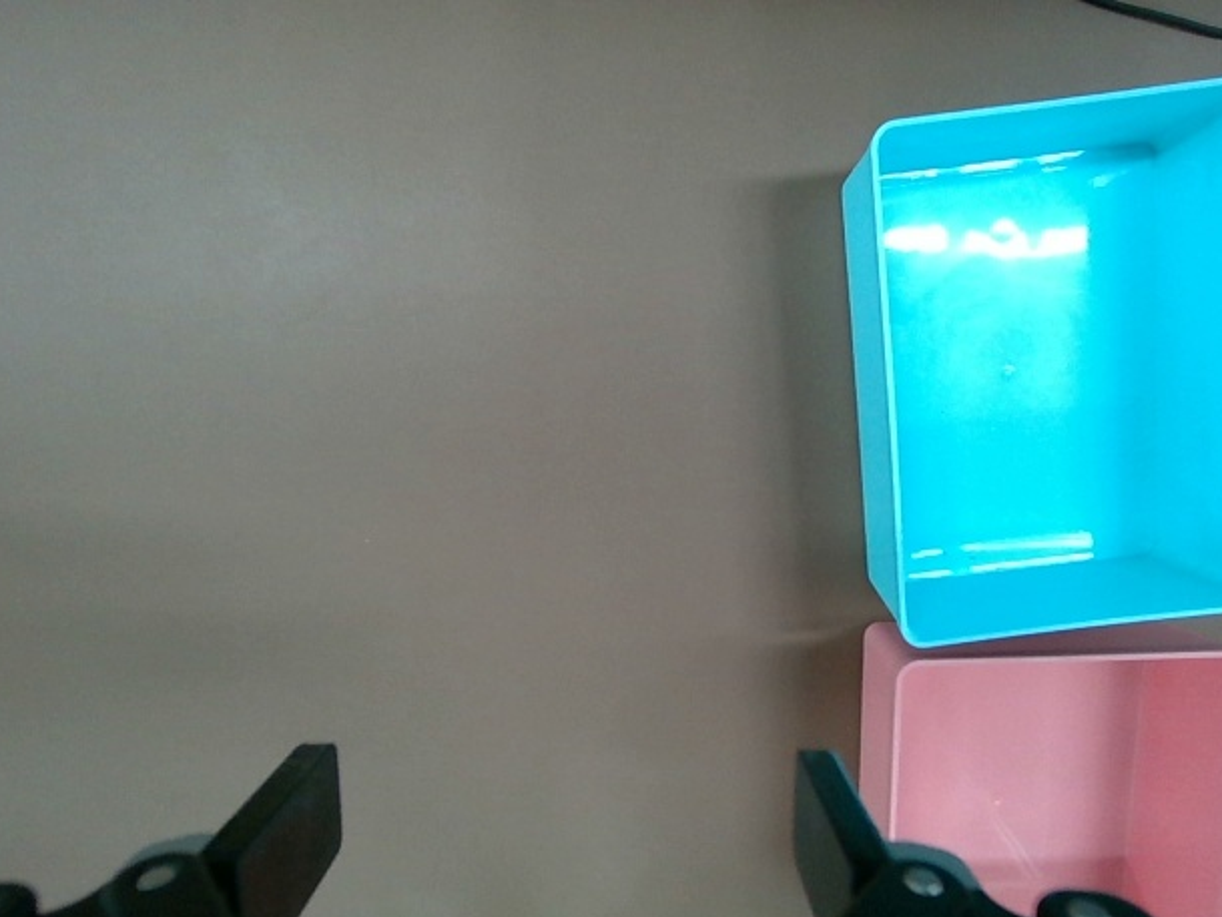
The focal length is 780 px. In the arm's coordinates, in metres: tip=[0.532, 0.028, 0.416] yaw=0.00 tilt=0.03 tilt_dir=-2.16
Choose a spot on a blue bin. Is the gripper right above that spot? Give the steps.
Blue bin: pixel (875, 402)
Spot straight below the gripper: (613, 488)
Offset right in the picture ≈ 0.172 m
Offset up in the picture ≈ 0.064 m
Picture right, in the arm's axes = (cos(yaw), sin(yaw)) = (cos(0.00), sin(0.00)) = (1.000, 0.000)
Picture up, in the arm's axes = (-sin(yaw), cos(yaw)) = (0.000, 1.000)
Move = offset right · picture right + offset up · picture up = 0.172 · (1.000, 0.000) + 0.064 · (0.000, 1.000) = (0.172, 0.064) m
Goal = tip + move = (0.532, 0.028) + (0.172, 0.064) = (0.704, 0.092) m
Distance to move = √(0.172² + 0.064²) = 0.184 m
Lined up (within 0.02 m)? 0.184 ≥ 0.02, so no
